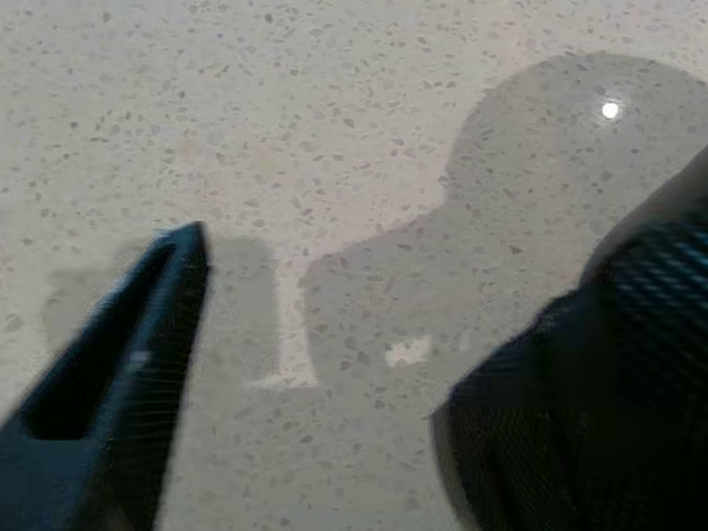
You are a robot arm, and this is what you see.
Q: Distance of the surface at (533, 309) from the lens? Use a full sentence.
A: The picture puts the surface at (533, 309) at a depth of 20.8 cm.
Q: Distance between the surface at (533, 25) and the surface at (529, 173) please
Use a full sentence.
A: The vector from the surface at (533, 25) to the surface at (529, 173) has a length of 6.7 cm.
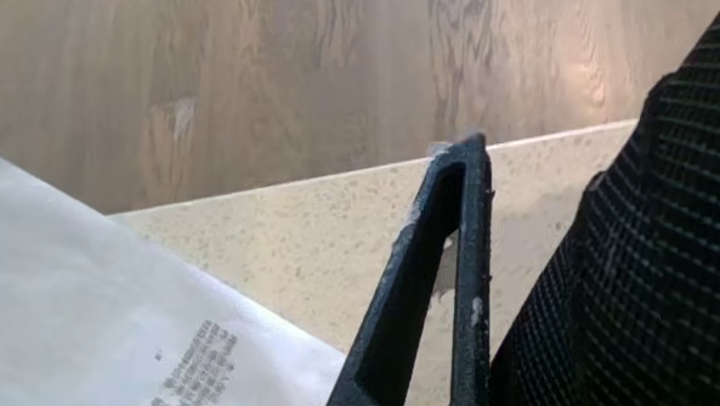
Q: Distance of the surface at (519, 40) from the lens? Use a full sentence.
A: The picture puts the surface at (519, 40) at a depth of 149.4 cm.
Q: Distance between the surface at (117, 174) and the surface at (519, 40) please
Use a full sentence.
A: The vector from the surface at (117, 174) to the surface at (519, 40) has a length of 89.7 cm.
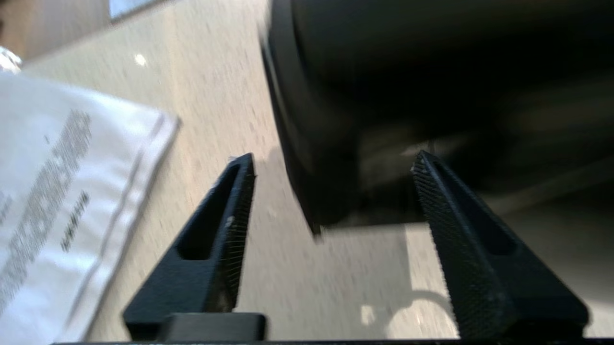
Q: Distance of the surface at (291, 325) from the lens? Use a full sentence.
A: The picture puts the surface at (291, 325) at a depth of 19.4 cm.
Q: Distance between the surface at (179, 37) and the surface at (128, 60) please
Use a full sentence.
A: The vector from the surface at (179, 37) to the surface at (128, 60) has a length of 5.4 cm.
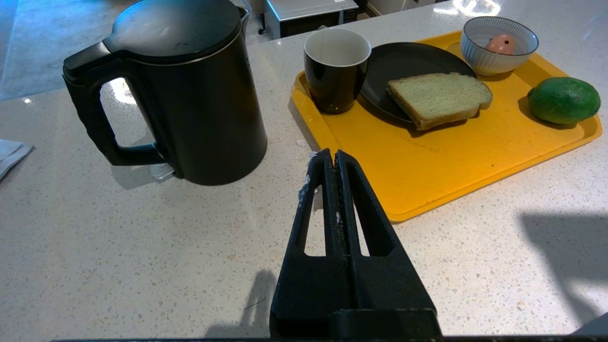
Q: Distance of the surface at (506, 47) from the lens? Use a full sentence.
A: The picture puts the surface at (506, 47) at a depth of 49.5 cm.
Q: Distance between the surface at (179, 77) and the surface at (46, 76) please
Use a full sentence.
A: The vector from the surface at (179, 77) to the surface at (46, 76) has a length of 219.3 cm.
